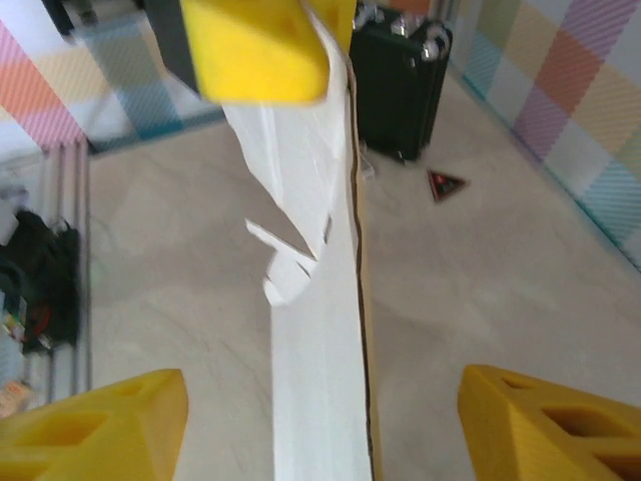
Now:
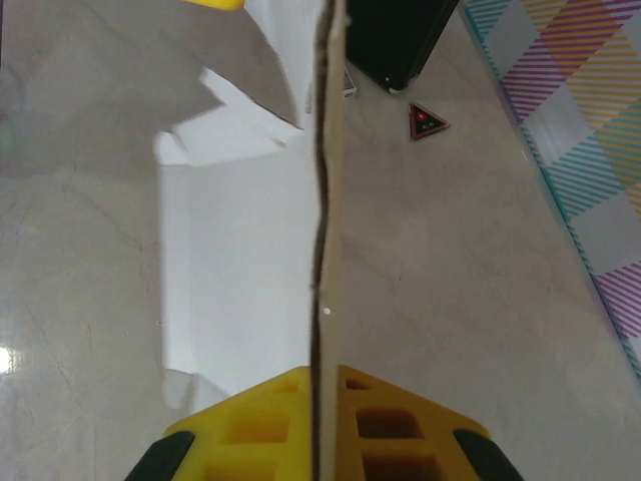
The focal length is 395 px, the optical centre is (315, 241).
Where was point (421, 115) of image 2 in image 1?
[439, 179]
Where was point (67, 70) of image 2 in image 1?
[136, 210]
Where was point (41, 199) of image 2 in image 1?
[125, 320]
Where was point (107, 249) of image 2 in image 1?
[181, 353]
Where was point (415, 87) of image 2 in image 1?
[428, 154]
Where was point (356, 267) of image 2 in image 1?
[404, 332]
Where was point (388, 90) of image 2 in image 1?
[403, 163]
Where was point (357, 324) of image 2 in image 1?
[416, 389]
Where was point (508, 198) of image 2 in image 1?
[546, 237]
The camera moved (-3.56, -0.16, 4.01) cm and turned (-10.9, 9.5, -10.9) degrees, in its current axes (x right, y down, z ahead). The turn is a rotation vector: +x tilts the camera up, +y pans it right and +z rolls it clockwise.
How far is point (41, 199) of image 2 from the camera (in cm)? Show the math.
Same point in image 1: (125, 320)
Lens distortion: small
Corrected for the turn = (125, 320) rotated by (10.9, -9.5, 10.9) degrees = (34, 201)
Disparity in x = 34 − 41 = -7 px, too small to triangulate
Depth by eye ≈ 44.7 cm
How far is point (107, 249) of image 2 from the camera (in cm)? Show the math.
Same point in image 1: (181, 353)
Lens distortion: small
Corrected for the turn = (181, 353) rotated by (10.9, -9.5, 10.9) degrees = (95, 246)
Disparity in x = 95 − 107 = -12 px
Pixels from centre = 95 − 315 = -220 px
Depth = (focal length × move right − pixels from centre × move ahead) ÷ disparity = (395 × (-3.56) − (-220) × 4.01) ÷ (-12) = (-1406.2 − (-882.2)) ÷ (-12) = -524 ÷ (-12) = 43.7 cm
